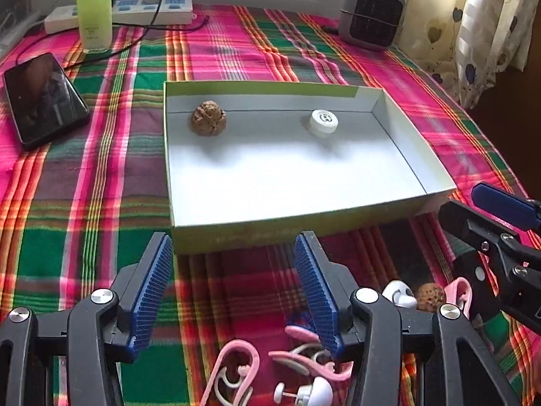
Prompt: Suppose a straight sweep across the picture passes the power strip and then the black phone. Does it end on the right or left side?
Response: left

Prompt: Which is nearer to bumping into the top border of the picture: the power strip or the walnut?
Response: the power strip

Prompt: A tool is carried from the black phone straight over to the power strip. Does it head left or right in the picture?
Response: right

Prompt: Reading the photo row by row from the top, which of the power strip or the black phone would you reach first?
Response: the power strip

Prompt: Suppose the power strip were placed in the black phone's spot. Would it appear smaller in the camera image than it does now?
Response: no

Prompt: If a label said the walnut is longer than the shallow green box at (400, 135), would the label be inaccurate?
Response: yes

